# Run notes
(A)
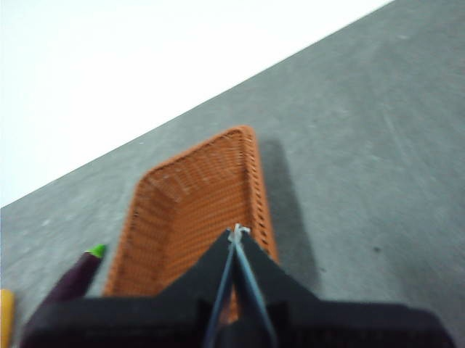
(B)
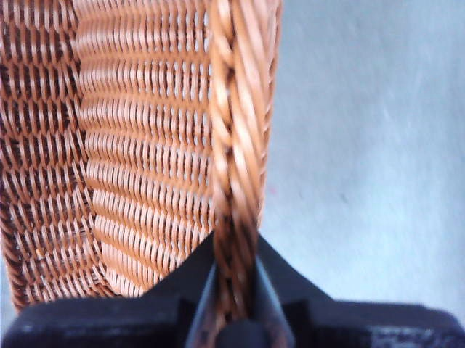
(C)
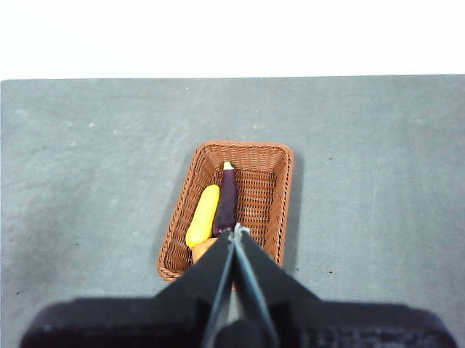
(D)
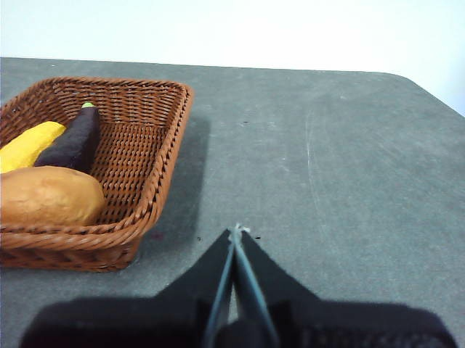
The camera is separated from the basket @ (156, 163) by 27.2 cm.
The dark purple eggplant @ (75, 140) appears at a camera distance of 31.5 cm.
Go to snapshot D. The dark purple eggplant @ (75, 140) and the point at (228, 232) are 25.2 cm apart.
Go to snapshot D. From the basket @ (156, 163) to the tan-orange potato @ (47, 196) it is 8.2 cm.
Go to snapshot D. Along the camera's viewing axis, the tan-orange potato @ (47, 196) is 22.7 cm out.
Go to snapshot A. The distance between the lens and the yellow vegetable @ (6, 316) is 48.8 cm.
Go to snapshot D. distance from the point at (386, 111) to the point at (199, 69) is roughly 36.9 cm
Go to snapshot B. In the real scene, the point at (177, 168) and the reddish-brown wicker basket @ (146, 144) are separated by 2.9 cm, point to point.
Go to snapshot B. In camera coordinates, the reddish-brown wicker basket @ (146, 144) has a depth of 20.5 cm.
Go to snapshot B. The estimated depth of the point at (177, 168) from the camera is 19.2 cm.
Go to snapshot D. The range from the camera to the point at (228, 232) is 12.1 cm.
